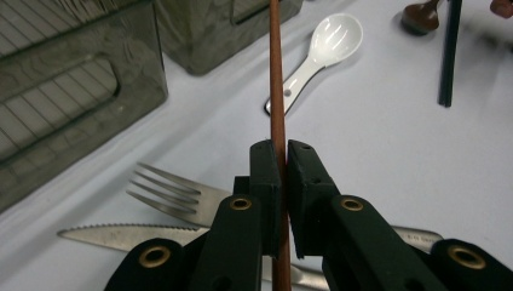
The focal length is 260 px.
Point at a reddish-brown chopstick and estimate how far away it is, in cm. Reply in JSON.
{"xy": [282, 262], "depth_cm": 8.1}
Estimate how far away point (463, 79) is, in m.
0.26
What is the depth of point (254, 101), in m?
0.20
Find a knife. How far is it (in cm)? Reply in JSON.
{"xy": [117, 237], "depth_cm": 14.0}
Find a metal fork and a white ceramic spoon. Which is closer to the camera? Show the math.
Metal fork: pixel (192, 205), depth ~ 15.2 cm
White ceramic spoon: pixel (336, 36), depth ~ 24.3 cm
Comparison: 15.2 < 24.3
Answer: metal fork
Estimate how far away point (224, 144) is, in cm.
18.1
